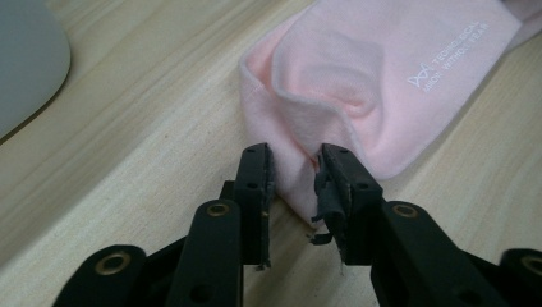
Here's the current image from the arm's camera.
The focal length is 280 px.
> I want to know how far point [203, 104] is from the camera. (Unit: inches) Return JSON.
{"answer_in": 4.8}
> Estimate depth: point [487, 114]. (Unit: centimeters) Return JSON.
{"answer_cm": 12.6}
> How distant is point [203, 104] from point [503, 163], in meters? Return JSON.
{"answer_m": 0.133}
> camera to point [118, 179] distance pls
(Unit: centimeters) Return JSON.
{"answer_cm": 11.2}
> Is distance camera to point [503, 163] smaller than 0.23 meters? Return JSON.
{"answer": true}
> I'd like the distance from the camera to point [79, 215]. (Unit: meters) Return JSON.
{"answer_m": 0.107}
